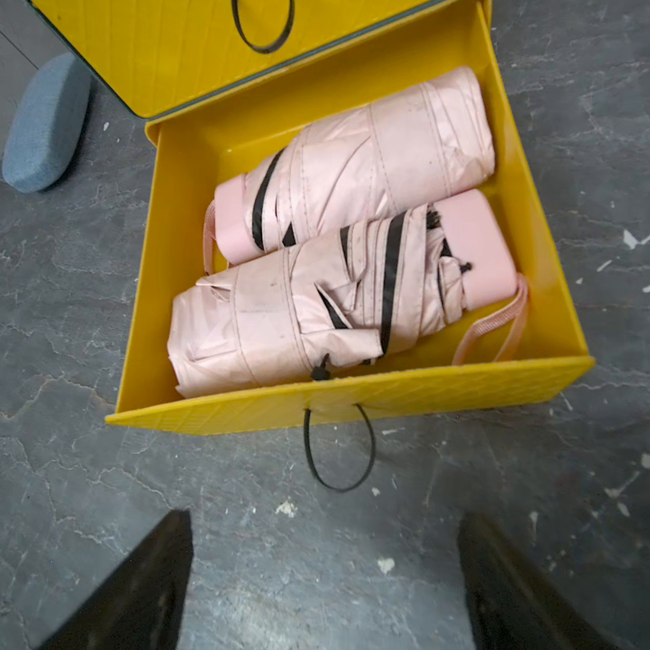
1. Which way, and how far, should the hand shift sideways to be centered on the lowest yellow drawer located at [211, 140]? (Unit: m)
Close to 0.092 m to the left.
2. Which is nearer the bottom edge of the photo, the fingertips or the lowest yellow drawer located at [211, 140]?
The fingertips are closer to the bottom edge than the lowest yellow drawer located at [211, 140].
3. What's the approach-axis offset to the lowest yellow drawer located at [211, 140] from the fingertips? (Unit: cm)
23.3 cm forward.
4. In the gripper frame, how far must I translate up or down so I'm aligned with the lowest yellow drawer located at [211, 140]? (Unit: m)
Go 0.066 m up.
